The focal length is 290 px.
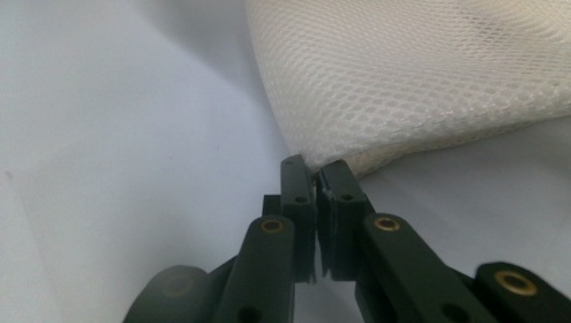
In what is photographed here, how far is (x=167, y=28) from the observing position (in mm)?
178

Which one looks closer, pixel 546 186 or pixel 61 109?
pixel 546 186

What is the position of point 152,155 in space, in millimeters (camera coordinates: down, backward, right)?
(-3, -138, -63)

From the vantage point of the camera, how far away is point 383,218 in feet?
0.233

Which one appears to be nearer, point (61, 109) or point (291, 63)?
point (291, 63)

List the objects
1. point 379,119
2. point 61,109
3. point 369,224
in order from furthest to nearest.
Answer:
1. point 61,109
2. point 379,119
3. point 369,224

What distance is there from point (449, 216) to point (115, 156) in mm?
151

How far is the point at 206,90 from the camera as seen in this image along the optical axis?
154 millimetres

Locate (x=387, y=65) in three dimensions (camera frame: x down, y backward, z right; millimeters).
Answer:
(-39, -118, 41)

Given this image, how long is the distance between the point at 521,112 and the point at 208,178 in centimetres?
11.9

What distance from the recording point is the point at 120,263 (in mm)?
117

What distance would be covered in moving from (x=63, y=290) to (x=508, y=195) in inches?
7.12

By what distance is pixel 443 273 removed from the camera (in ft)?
0.174

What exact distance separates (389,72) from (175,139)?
0.329ft

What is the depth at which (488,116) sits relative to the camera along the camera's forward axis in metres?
0.093

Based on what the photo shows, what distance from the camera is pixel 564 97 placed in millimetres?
94

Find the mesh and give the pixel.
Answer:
(418, 74)

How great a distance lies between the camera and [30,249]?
0.121 meters
